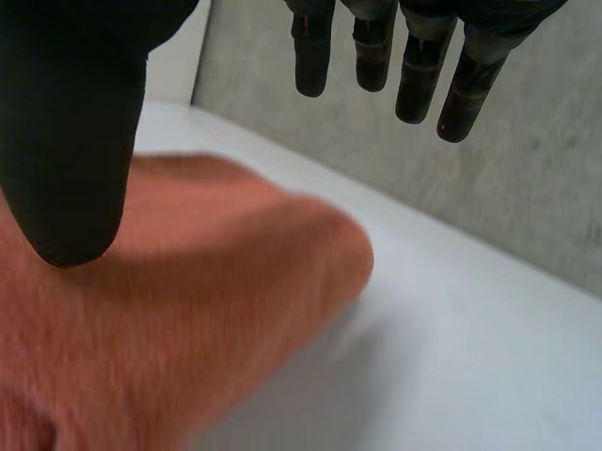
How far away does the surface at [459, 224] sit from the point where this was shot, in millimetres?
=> The range from the camera to the surface at [459, 224] is 561 millimetres.
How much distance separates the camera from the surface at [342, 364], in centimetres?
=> The z-distance from the camera to the surface at [342, 364] is 21 centimetres.
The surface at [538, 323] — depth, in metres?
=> The surface at [538, 323] has a depth from the camera of 0.34 metres.
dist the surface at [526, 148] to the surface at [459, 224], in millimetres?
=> The 3D distance between the surface at [526, 148] and the surface at [459, 224] comes to 136 millimetres.
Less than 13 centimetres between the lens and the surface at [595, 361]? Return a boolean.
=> false
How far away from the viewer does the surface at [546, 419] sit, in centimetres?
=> The depth of the surface at [546, 419] is 22 centimetres.
